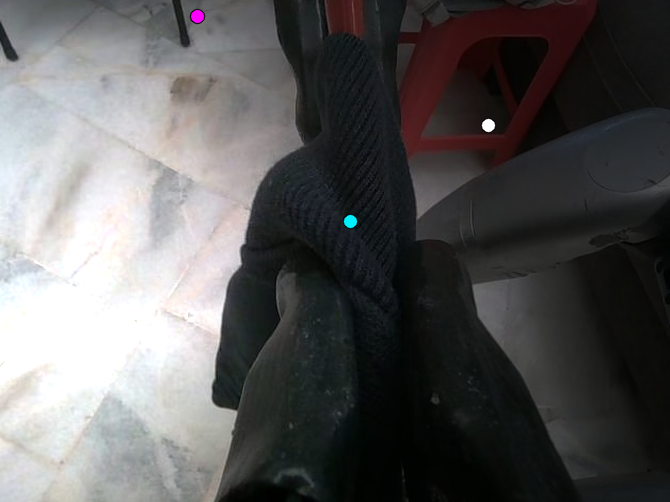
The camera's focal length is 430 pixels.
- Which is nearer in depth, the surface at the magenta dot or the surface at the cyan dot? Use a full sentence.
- Comparing the surface at the magenta dot with the surface at the cyan dot, the nearer to the camera is the surface at the cyan dot.
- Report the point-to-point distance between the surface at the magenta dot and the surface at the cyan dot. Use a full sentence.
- The distance from the surface at the magenta dot to the surface at the cyan dot is 125.4 cm.
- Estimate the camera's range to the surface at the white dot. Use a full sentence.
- Seen from the camera, the surface at the white dot lies at a depth of 103.6 cm.
